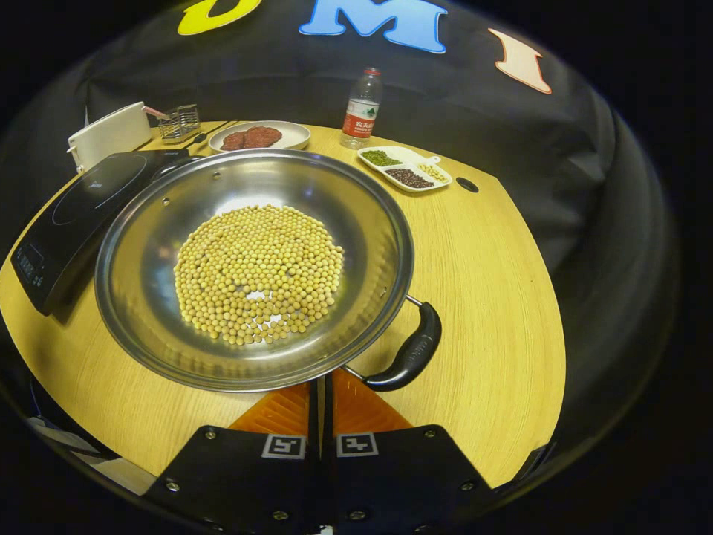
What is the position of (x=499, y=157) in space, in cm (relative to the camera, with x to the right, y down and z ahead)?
(41.5, -34.2, 50.8)

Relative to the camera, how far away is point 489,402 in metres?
0.184

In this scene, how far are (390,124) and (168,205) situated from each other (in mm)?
560

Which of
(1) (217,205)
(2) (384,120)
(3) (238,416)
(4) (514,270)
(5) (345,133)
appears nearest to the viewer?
(3) (238,416)

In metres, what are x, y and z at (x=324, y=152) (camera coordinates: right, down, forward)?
(-0.057, -0.266, 0.433)

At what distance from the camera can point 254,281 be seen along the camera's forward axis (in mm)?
189

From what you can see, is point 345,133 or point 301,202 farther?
point 345,133

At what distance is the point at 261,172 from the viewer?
0.225m

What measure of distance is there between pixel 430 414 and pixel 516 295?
0.227 metres

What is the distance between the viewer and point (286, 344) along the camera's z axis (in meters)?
0.162

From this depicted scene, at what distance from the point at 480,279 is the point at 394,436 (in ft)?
0.902

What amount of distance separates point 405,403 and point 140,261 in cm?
27.8

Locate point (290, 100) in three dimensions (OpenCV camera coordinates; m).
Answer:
(-0.150, -0.508, 0.468)

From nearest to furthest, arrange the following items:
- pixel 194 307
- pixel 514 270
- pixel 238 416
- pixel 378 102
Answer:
pixel 238 416
pixel 194 307
pixel 514 270
pixel 378 102

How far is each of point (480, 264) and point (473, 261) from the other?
0.012m

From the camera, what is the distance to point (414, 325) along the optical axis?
0.722ft

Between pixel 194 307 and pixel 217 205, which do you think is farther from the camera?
pixel 217 205

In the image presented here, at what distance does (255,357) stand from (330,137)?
1.808ft

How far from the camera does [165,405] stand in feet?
0.384

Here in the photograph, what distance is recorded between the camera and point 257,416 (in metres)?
0.080

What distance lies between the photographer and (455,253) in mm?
310

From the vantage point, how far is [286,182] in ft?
0.768
